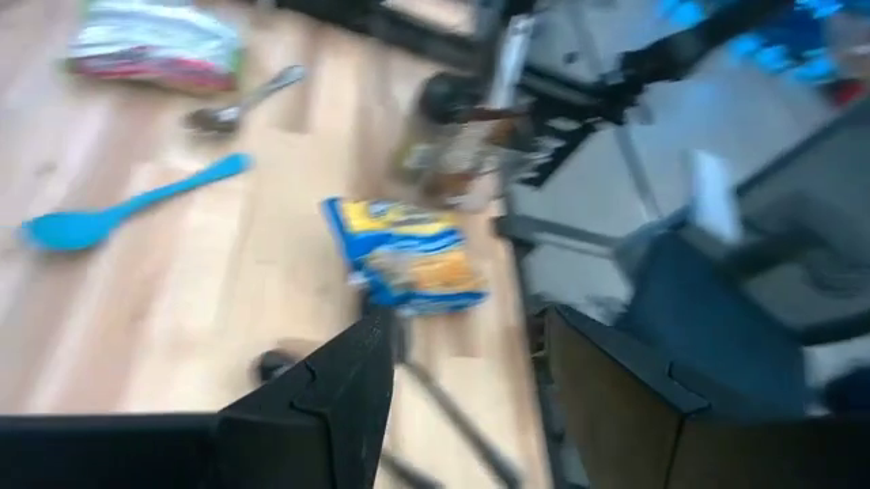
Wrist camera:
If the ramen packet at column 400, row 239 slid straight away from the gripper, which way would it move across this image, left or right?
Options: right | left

left

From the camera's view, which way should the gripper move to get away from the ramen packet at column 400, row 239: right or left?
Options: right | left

right

